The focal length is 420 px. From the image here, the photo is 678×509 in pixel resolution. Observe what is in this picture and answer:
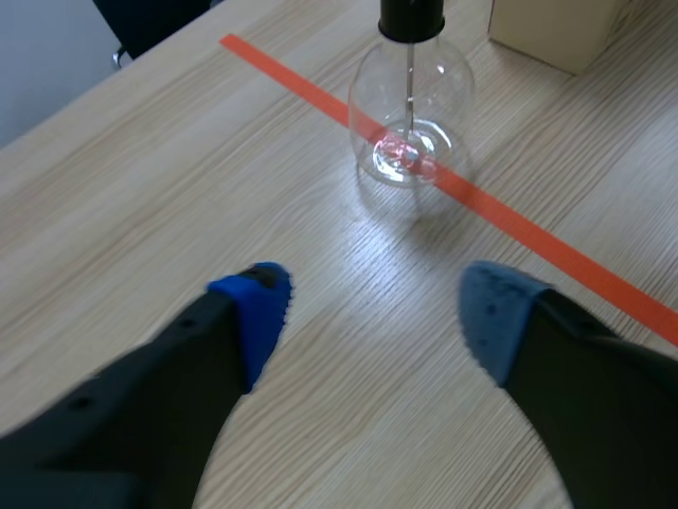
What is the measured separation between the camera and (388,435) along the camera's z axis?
0.25 m

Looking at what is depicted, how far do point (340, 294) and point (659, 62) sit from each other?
32.3cm

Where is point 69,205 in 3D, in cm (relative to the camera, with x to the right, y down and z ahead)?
(-24.7, -5.1, 37.2)

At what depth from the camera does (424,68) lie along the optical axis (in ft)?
0.84

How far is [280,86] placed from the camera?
39.4cm

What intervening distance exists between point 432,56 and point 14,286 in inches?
14.62

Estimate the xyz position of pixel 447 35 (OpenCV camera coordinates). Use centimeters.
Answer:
(9.9, -21.5, 39.1)

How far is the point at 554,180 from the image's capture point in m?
0.31

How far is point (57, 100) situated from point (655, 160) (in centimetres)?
91.4

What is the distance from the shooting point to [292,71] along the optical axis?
1.315ft

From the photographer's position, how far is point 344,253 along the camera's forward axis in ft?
1.01

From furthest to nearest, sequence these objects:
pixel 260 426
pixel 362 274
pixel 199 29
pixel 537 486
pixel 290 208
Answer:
1. pixel 199 29
2. pixel 290 208
3. pixel 362 274
4. pixel 260 426
5. pixel 537 486

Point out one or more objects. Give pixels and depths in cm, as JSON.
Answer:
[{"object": "flask", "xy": [411, 105], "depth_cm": 26.9}]

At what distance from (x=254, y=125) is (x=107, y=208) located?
14.9 centimetres

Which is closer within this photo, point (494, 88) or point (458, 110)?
point (458, 110)

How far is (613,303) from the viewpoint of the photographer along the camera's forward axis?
26.3 centimetres

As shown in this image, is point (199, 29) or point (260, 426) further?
point (199, 29)

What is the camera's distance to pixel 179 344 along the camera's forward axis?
8.3cm
